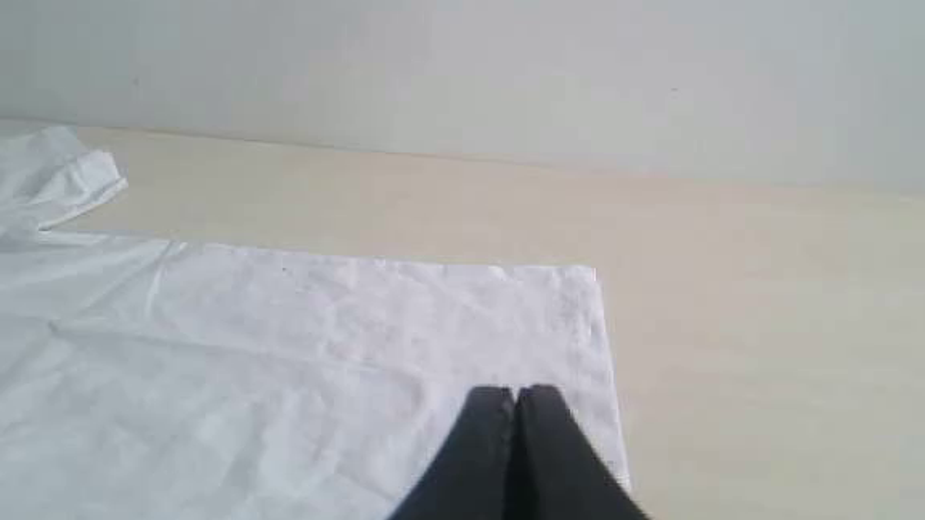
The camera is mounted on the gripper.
The gap between the jaw tips and the cloth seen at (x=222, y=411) is about 330 mm.
